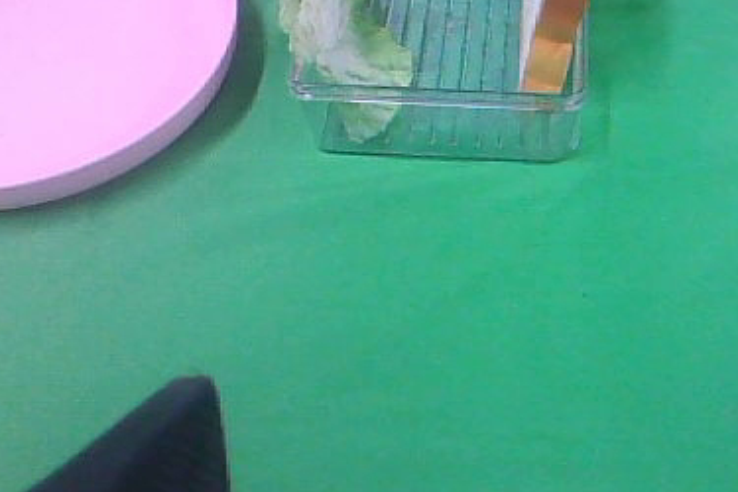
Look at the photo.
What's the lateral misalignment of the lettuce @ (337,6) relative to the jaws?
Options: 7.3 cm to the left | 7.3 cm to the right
7.3 cm to the left
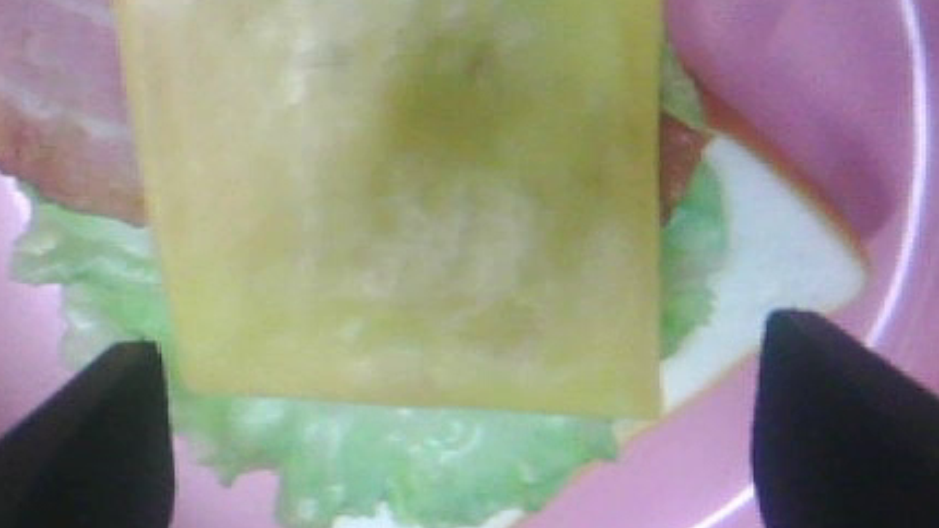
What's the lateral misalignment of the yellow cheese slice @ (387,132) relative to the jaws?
0.7 cm to the left
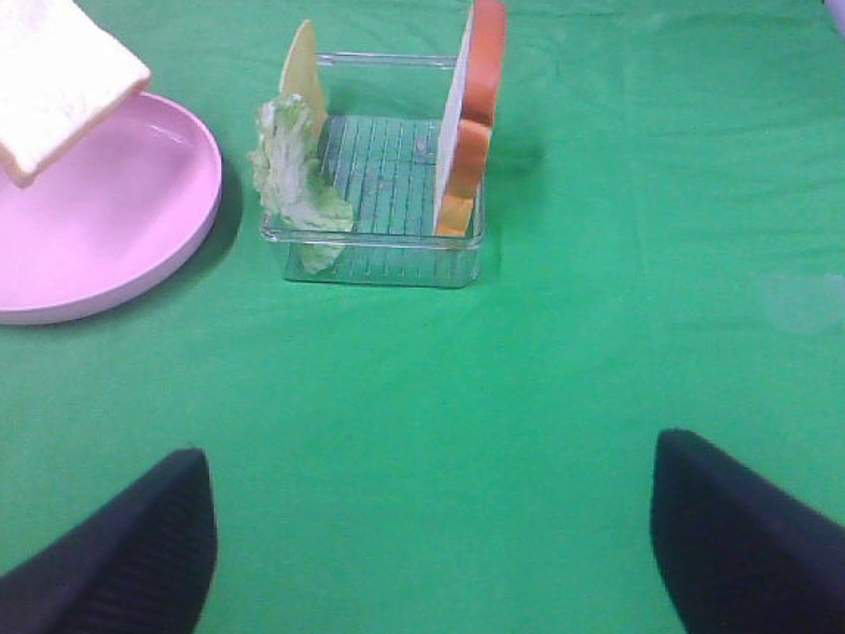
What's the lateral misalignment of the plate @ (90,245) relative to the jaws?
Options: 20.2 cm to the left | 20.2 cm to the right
20.2 cm to the left
